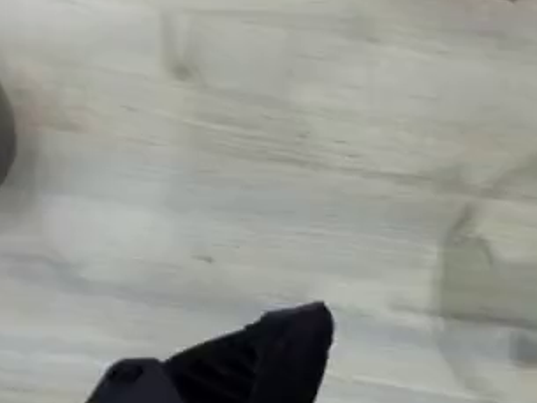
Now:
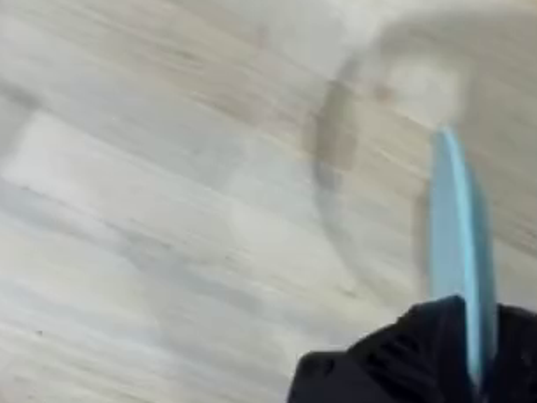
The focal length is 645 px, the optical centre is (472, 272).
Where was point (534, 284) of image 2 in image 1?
[369, 202]
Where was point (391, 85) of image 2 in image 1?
[184, 62]
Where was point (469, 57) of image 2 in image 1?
[239, 16]
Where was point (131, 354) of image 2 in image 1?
[45, 366]
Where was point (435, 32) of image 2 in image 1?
[205, 6]
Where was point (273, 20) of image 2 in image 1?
[77, 41]
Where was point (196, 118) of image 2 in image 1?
[42, 141]
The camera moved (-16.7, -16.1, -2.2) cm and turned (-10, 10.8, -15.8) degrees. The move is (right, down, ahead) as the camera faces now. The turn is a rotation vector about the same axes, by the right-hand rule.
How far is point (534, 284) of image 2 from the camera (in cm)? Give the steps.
Match in image 1: (369, 202)
Lens distortion: small
Without the rotation = (369, 202) rotated by (10, -10.8, 15.8) degrees = (275, 34)
Parallax in x = 275 - 534 = -259 px
Pixels from centre = 275 - 472 = -197 px
Depth = (focal length × move right - pixels from centre × move ahead) / parallax = (645 × (-16.7) - (-197) × (-2.2)) / (-259) = (-10771.5 - 433.4) / (-259) = -11204.9 / (-259) = 43.3 cm
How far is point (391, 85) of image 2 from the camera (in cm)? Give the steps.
Match in image 1: (184, 62)
Lens distortion: small
Without the rotation = (184, 62) rotated by (10, -10.8, 15.8) degrees = (91, -209)
Parallax in x = 91 - 391 = -300 px
Pixels from centre = 91 - 472 = -381 px
Depth = (focal length × move right - pixels from centre × move ahead) / parallax = (645 × (-16.7) - (-381) × (-2.2)) / (-300) = (-10771.5 - 838.2) / (-300) = -11609.7 / (-300) = 38.7 cm
